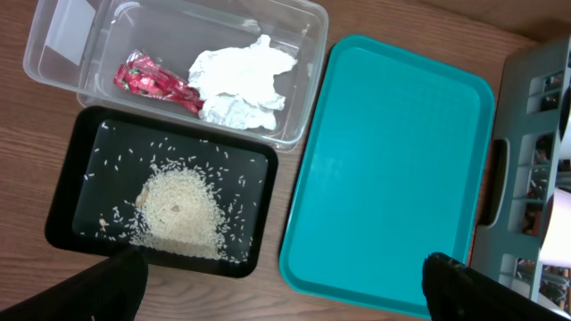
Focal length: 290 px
- What is the forward (approach-axis) distance from the jaw tips to the teal tray at 384,205?
A. 16 cm
B. 32 cm
- B.
- What distance separates the black tray at 86,197 from the camera?
A. 40 cm
B. 88 cm
- A.
- Does the end effector need a leftward or rightward shift to align with the teal tray at 384,205?
A. right
B. left
- A.
